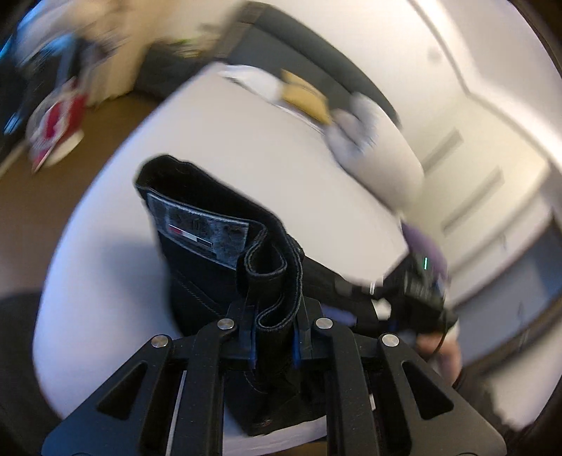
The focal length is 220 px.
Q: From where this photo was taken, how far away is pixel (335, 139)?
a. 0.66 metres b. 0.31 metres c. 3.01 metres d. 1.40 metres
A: d
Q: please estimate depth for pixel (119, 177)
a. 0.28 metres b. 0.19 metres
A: a
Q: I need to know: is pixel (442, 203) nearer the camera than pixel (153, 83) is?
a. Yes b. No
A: b
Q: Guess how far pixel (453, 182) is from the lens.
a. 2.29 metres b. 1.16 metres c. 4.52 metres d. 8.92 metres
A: a
